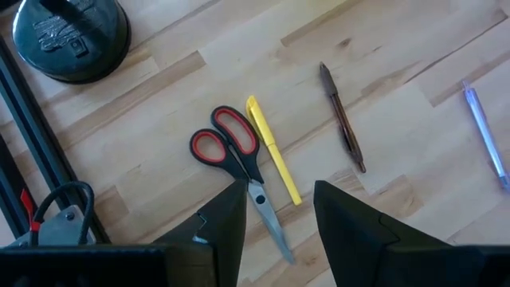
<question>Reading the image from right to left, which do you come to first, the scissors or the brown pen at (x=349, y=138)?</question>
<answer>the brown pen</answer>
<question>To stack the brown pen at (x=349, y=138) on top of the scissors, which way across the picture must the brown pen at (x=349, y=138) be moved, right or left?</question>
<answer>left</answer>
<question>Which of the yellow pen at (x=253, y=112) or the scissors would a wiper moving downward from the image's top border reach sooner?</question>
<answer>the yellow pen</answer>
